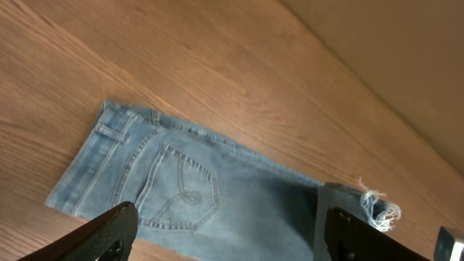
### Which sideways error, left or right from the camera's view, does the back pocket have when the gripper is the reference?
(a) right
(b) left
(b)

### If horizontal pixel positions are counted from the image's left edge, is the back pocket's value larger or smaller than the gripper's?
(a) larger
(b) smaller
(b)

